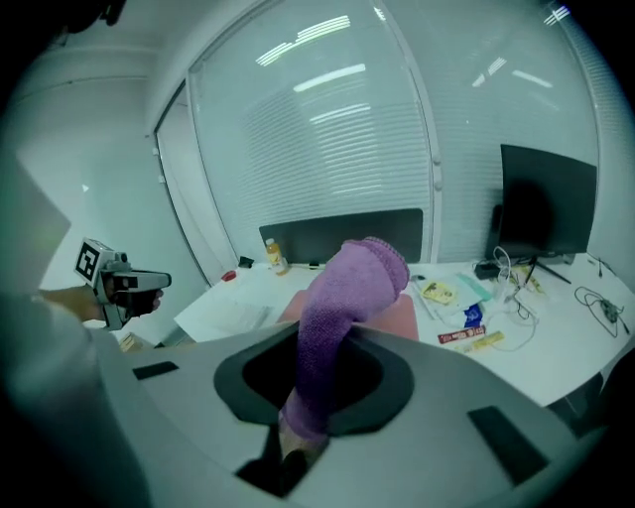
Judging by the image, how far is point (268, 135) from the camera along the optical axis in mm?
585

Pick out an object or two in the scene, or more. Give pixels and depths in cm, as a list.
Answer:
- cloth (347, 309): 8.5 cm

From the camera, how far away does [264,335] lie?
76 mm

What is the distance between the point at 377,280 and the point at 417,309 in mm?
435

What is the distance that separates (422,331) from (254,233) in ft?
3.046

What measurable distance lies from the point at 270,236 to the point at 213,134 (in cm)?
74.9

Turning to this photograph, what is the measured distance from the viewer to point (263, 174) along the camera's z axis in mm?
683

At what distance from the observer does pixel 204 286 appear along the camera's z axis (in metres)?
1.591

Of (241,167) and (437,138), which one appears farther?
(241,167)

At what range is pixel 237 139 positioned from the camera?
63.9 centimetres

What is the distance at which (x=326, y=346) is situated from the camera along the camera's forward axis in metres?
0.078

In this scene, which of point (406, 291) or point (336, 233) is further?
point (336, 233)

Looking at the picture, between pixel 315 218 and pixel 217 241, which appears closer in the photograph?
pixel 315 218

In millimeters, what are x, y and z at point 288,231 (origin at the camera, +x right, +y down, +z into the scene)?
(-154, -100, 747)

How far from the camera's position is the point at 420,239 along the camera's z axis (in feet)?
1.755

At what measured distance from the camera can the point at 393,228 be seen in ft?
1.828

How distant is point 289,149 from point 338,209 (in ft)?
1.161

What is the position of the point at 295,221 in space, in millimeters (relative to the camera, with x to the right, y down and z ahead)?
(-113, -142, 705)
